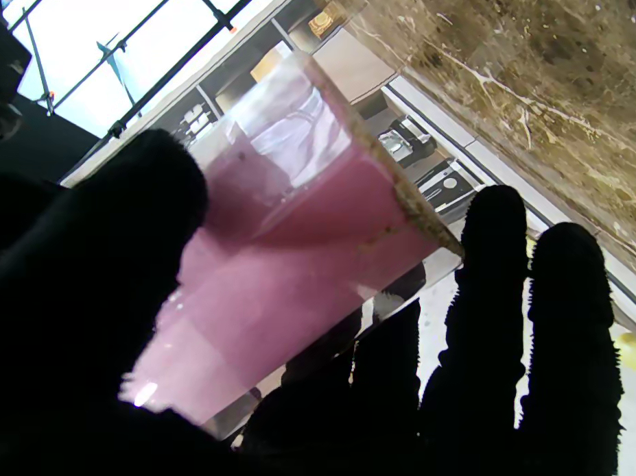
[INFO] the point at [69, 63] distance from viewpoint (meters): 2.111
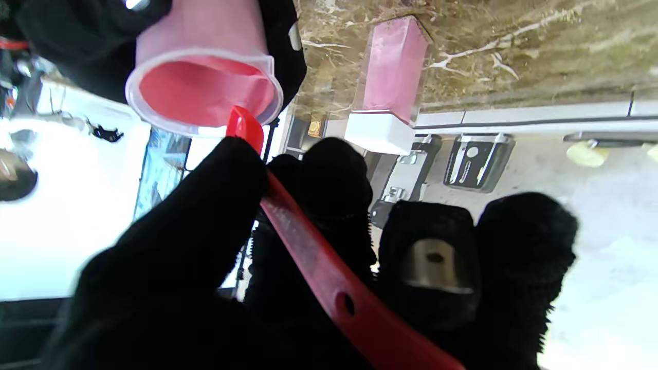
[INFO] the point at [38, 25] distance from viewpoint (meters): 0.115
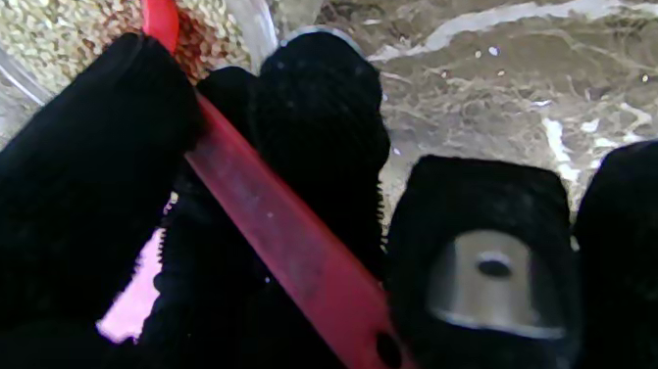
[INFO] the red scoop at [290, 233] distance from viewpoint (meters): 0.078
